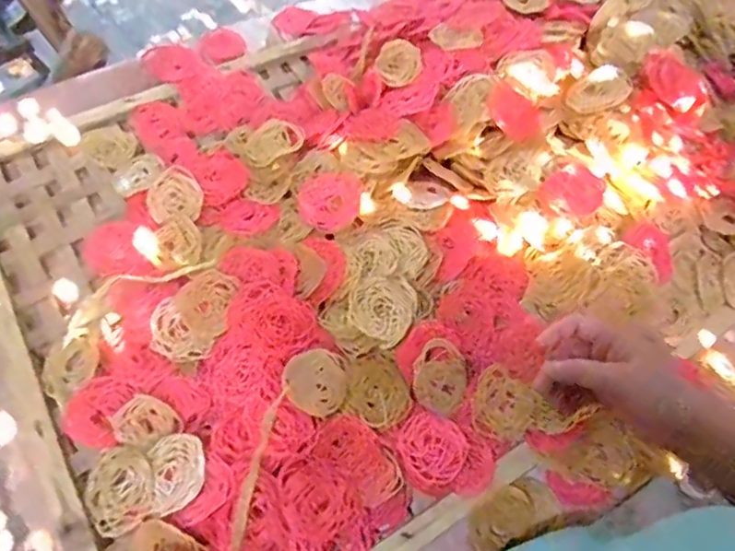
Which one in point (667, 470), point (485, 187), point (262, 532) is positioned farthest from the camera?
point (485, 187)

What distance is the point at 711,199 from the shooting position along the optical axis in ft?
1.986

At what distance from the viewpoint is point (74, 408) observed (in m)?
0.512

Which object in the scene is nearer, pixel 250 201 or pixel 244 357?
pixel 244 357

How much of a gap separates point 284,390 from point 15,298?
305 millimetres

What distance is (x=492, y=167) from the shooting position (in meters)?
0.599

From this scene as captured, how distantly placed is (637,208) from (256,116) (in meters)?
0.454

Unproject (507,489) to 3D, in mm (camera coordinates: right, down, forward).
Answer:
(126, 193, 502)

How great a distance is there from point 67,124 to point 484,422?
0.594 m

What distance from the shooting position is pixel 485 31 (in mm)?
671

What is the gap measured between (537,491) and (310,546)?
0.210 metres

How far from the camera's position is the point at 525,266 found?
1.918 feet

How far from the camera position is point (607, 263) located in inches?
22.16

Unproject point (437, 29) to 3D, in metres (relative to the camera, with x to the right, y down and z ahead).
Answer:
(0.086, -0.301, 0.683)

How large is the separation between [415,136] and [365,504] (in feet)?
1.218

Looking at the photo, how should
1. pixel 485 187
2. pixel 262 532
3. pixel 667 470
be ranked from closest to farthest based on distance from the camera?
pixel 262 532 → pixel 667 470 → pixel 485 187

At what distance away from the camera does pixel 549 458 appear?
20.40 inches

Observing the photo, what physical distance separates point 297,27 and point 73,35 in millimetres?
315

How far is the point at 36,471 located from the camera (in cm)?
49.1

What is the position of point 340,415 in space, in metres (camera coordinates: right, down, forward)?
(-0.024, 0.126, 0.502)

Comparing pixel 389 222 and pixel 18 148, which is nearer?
pixel 389 222

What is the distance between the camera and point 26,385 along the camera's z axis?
52.7 cm

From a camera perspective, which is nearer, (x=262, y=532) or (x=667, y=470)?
(x=262, y=532)
